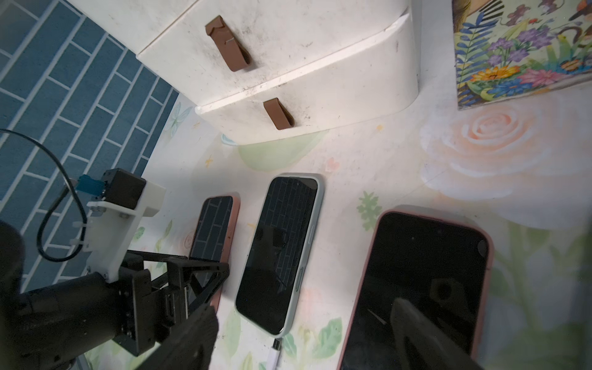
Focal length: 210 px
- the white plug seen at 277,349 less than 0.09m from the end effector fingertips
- No
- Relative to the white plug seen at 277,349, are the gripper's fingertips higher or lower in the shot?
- Higher
